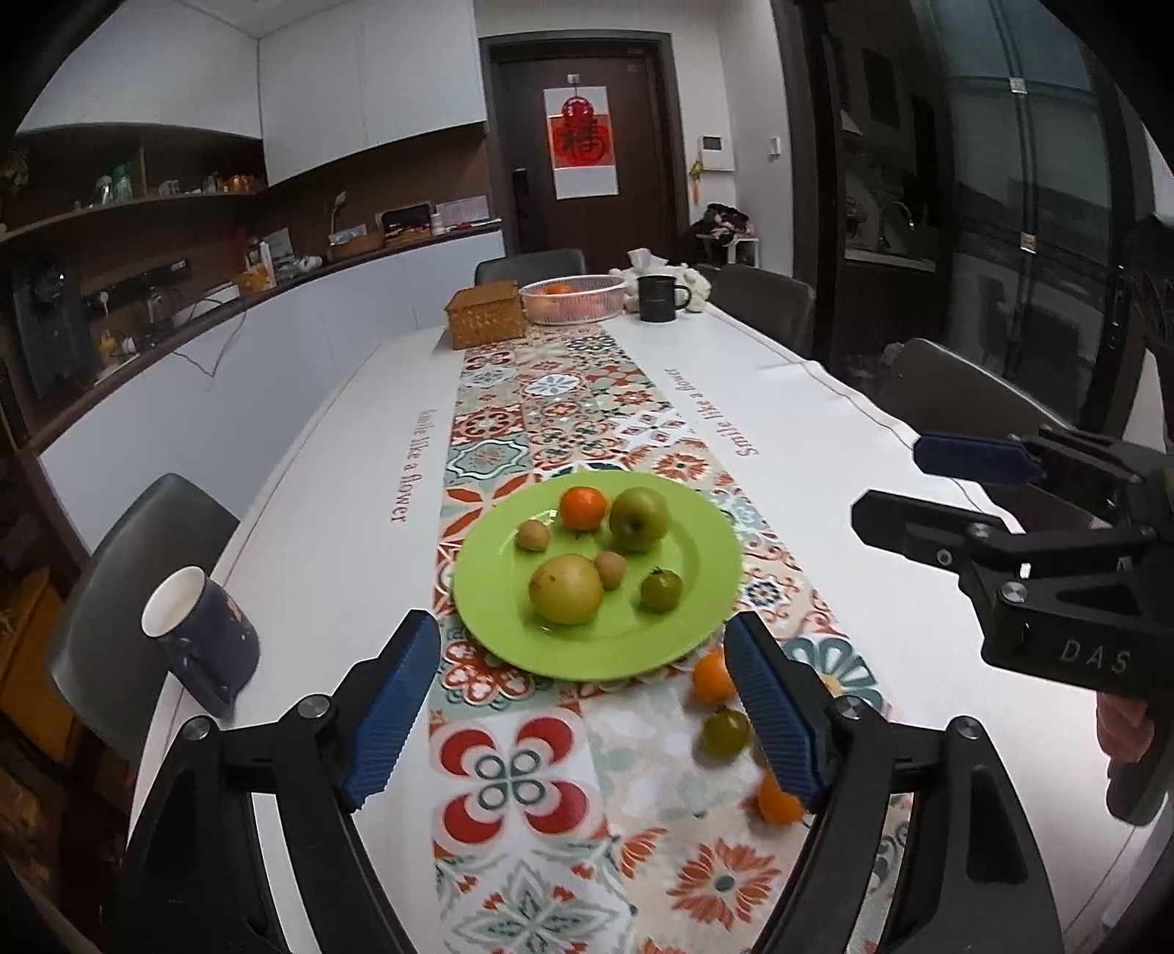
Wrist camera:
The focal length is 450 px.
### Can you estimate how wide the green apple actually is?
I'd estimate 47 mm.

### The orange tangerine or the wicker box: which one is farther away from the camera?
Probably the wicker box.

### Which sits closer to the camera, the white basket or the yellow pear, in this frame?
The yellow pear is closest.

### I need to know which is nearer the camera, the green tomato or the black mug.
The green tomato is nearer the lens.

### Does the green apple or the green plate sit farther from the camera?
The green apple is farther.

